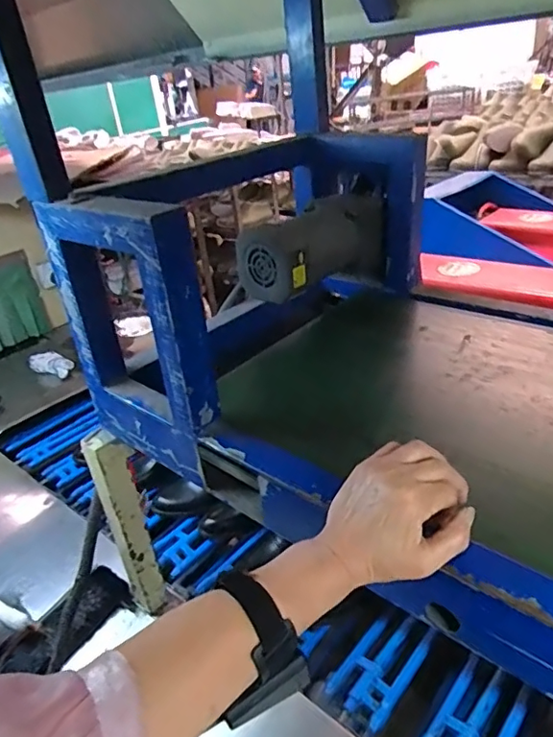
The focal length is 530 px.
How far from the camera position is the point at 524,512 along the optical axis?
0.438 meters

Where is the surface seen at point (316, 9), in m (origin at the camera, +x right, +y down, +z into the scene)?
(0.057, -0.512, 0.760)

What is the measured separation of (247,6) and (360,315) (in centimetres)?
75.2

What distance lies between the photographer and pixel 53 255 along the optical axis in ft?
1.971

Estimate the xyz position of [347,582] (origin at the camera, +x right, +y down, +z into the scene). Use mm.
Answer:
(52, 157, 392)

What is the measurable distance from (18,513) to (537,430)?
1.429m

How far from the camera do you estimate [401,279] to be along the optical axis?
2.736 ft

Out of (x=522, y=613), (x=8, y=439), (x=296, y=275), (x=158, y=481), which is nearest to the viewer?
(x=522, y=613)

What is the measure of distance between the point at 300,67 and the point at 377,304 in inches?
14.73

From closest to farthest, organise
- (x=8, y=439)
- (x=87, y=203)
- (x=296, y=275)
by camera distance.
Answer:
(x=87, y=203) → (x=296, y=275) → (x=8, y=439)

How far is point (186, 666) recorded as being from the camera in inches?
12.69

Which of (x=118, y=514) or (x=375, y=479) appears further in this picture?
(x=118, y=514)

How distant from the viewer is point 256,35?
1.174 metres

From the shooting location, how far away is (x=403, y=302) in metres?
0.840

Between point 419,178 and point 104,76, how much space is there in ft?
3.221

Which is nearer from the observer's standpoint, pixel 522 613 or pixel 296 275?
pixel 522 613

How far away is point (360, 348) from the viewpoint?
2.493ft

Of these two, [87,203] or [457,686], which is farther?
[457,686]

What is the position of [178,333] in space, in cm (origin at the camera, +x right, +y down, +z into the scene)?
(-9.6, -3.4, 51.9)

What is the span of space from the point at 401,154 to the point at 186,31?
72.9 centimetres

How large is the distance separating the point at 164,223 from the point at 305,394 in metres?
0.302

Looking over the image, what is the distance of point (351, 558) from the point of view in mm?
394

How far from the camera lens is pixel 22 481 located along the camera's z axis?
4.863 ft
